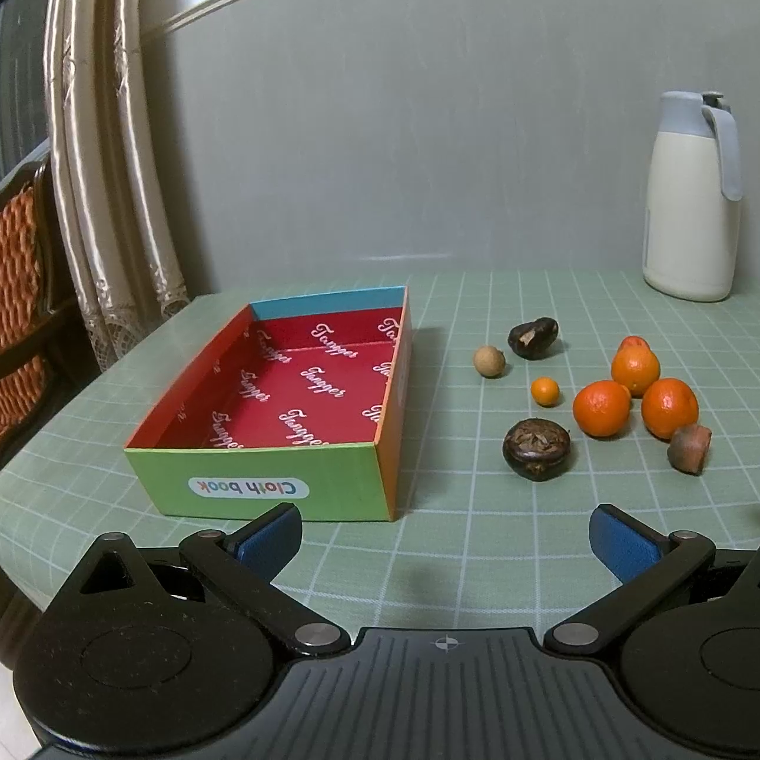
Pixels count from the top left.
The estimated width of the round dark brown wrinkly fruit at (537, 445) is 1.6 in.
Comparing how far the box and the round dark brown wrinkly fruit at (537, 445) are from the camera, the farther is the box.
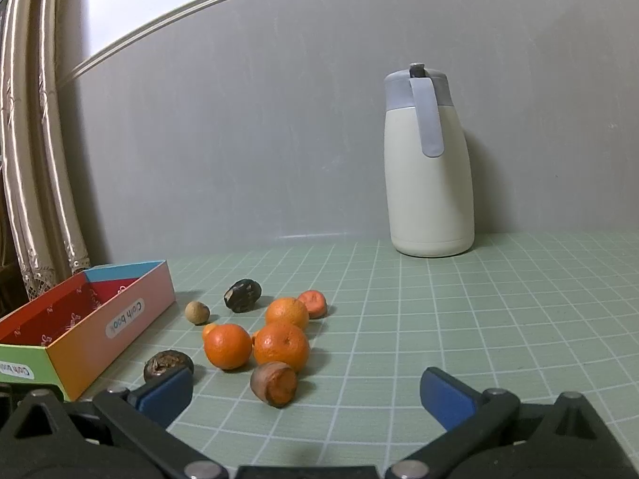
The estimated width of the small tan round fruit at (273, 380) is 1.3 in.
Comparing how far the dark fruit at (244, 292) and the brownish-orange fruit at (228, 341) are from the camera, the farther is the dark fruit.
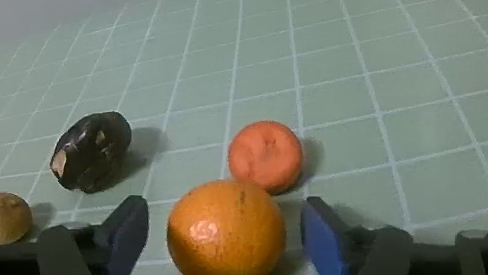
Comparing how far the orange fruit at (224, 228) and the dark fruit at (90, 153) are from the camera, the farther is the dark fruit.
